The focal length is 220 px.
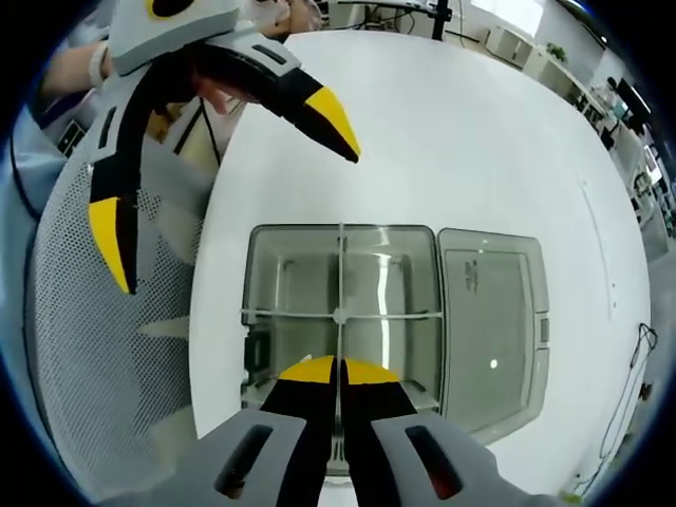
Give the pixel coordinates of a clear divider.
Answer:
[340,274]

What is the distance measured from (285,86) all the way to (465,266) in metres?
0.161

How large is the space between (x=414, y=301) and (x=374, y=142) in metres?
0.165

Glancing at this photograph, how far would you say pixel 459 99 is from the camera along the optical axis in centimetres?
24.1

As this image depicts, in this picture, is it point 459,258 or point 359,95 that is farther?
point 359,95

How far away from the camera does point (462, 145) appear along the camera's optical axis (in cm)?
21.0

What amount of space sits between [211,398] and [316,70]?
1.492ft

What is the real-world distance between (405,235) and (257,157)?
17.7 cm

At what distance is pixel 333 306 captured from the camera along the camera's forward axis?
0.164 metres

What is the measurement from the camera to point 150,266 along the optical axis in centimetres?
16.5

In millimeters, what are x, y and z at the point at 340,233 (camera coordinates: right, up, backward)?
(1, 15, -138)

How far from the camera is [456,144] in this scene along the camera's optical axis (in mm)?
210

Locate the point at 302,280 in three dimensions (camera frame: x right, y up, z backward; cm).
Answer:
(-2.8, -1.7, -17.0)

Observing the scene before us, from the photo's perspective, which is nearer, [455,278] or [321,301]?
[455,278]

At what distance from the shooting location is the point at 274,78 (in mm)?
89

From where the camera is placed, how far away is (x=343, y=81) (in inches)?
9.94

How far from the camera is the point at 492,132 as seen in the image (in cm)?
22.0

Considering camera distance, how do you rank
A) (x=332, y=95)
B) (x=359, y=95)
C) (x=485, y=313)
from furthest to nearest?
1. (x=359, y=95)
2. (x=485, y=313)
3. (x=332, y=95)
